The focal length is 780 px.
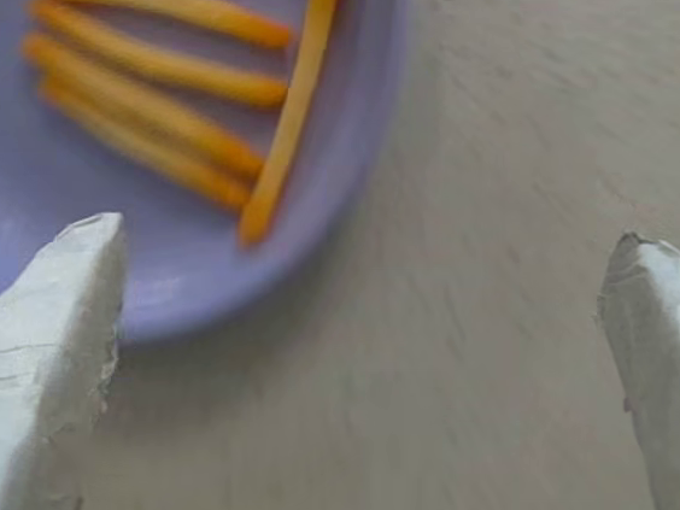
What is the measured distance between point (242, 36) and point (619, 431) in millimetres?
173

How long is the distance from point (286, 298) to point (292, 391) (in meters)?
0.032

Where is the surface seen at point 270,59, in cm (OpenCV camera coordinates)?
(-2.3, -6.3, 25.3)

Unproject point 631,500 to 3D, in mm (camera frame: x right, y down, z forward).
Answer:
(92, 78, 248)

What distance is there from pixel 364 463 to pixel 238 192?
10.1 cm

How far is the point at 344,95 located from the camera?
0.245m

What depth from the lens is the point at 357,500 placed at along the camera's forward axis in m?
0.266

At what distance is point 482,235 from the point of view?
244 millimetres

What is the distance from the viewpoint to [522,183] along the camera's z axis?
23.9cm

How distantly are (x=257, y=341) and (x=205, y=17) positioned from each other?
0.108m

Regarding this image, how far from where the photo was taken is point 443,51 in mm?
238

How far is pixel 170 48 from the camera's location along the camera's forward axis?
0.258m

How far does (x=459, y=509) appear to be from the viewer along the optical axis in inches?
10.23

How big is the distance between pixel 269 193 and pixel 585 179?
0.096 meters

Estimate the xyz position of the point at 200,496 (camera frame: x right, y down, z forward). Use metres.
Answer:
(-0.051, 0.088, 0.278)

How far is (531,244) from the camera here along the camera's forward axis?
24.1cm

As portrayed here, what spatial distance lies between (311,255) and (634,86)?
0.108 m

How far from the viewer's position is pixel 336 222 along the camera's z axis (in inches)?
9.96
